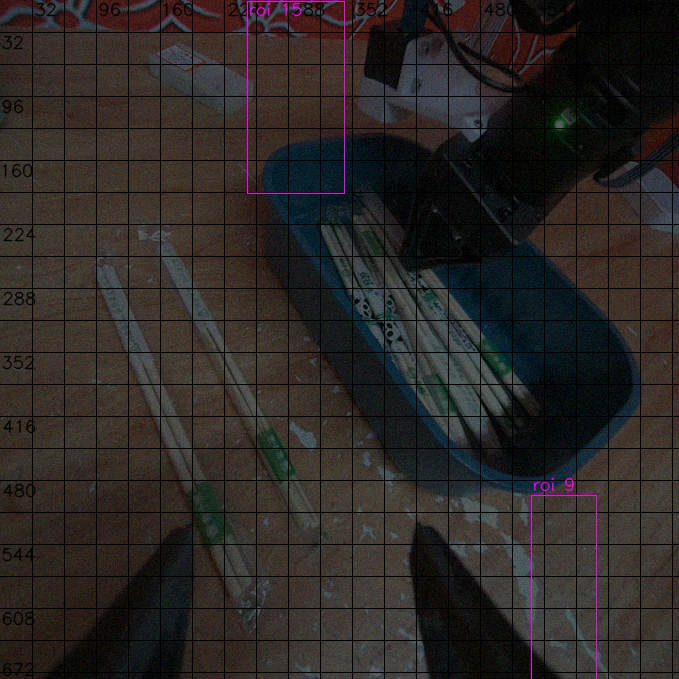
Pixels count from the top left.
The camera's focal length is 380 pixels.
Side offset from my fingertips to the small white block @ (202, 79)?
left: 94 millimeters

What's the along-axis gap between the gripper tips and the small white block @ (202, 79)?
382 millimeters

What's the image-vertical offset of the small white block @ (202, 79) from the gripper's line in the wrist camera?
up: 125 millimeters

